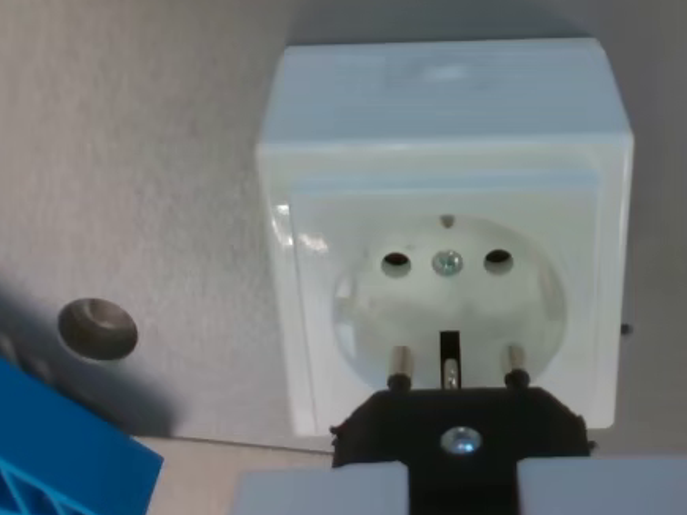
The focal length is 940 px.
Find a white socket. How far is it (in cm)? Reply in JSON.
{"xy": [409, 155], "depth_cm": 15.1}
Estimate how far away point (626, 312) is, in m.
0.223
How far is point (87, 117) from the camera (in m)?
0.199
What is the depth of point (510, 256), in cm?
17.8
